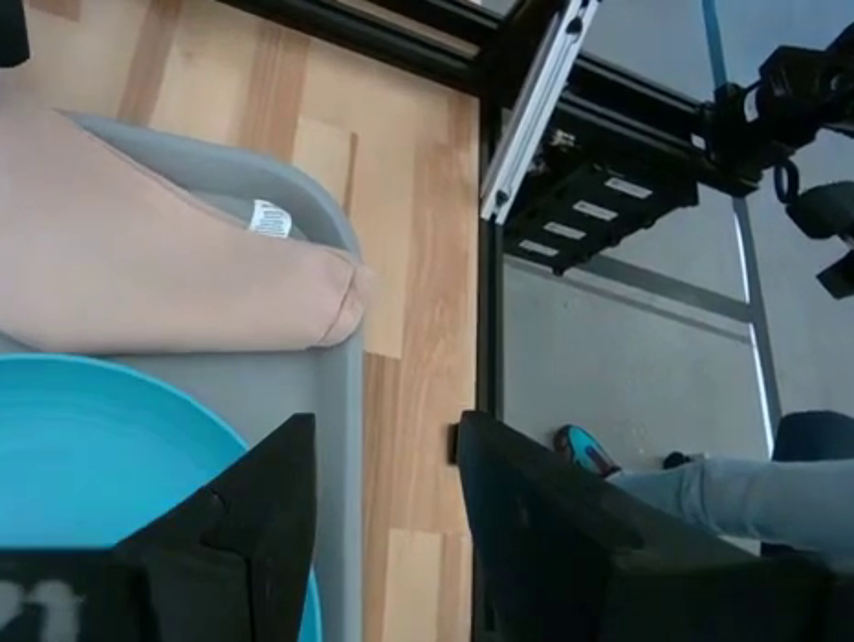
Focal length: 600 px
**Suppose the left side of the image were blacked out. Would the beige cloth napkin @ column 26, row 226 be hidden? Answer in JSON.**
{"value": "yes"}

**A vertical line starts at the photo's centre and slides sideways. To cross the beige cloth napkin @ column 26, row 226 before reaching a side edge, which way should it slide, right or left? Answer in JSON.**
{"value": "left"}

